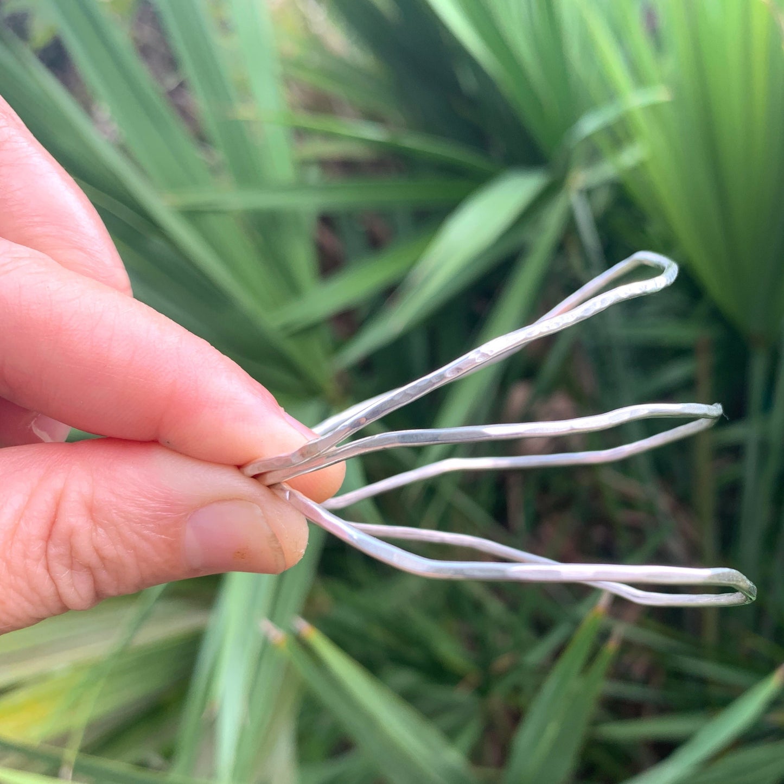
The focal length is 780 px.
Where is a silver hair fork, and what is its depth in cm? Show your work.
Location: (461, 435)
Edge pixels: (246, 470), (713, 424)
Size in pixels = sqrt((713 - 246)**2 + (470 - 424)**2) = 469 px
Actual size ~ 7.0 cm
Depth = focal length * actual size / size in pixels = 780 * 7.0 / 469 = 11.6 cm
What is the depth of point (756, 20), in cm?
14.9
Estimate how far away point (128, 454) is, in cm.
14.0
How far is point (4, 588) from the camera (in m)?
0.13
